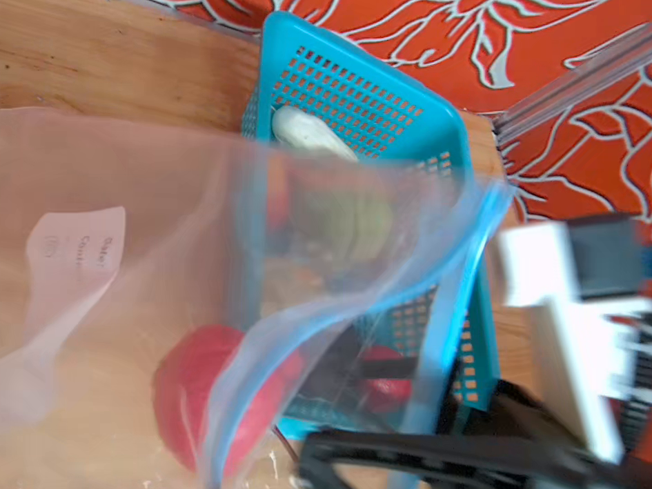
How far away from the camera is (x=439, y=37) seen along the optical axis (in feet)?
2.25

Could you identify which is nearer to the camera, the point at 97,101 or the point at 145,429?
the point at 145,429

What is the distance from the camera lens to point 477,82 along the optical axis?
0.80 m

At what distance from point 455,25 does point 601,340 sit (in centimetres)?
55.8

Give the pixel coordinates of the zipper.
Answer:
[458,252]

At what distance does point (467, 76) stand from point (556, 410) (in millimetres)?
642

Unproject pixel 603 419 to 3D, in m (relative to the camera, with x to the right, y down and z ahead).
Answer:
(0.099, 0.062, 0.205)

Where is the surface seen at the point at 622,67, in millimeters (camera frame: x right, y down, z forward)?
(401, -233, 794)

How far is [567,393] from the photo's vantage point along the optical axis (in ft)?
0.70

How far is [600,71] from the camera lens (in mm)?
807

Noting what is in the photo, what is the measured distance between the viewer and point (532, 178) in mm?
881

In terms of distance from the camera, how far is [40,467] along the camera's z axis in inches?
11.27

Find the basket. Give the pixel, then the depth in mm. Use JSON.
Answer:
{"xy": [362, 75], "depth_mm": 510}

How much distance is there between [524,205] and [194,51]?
61.8 cm

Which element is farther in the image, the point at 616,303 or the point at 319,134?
the point at 319,134

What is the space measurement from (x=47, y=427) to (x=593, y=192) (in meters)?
0.80

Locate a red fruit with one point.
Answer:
(186, 390)

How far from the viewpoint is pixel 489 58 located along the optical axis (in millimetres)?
751

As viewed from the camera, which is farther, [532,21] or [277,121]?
[532,21]

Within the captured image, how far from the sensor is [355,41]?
65.2cm
